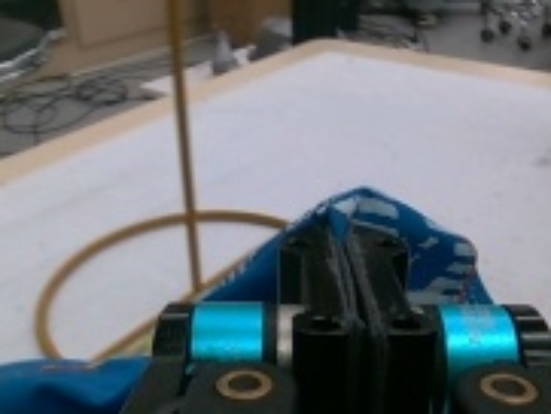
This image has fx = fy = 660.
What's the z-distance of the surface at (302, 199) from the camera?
Approx. 17 inches
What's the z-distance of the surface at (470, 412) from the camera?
Approx. 3 inches
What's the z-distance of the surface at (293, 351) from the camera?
Approx. 3 inches
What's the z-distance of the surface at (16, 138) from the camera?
Approx. 88 inches
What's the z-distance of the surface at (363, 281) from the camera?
Approx. 4 inches
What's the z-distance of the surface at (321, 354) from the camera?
Approx. 3 inches
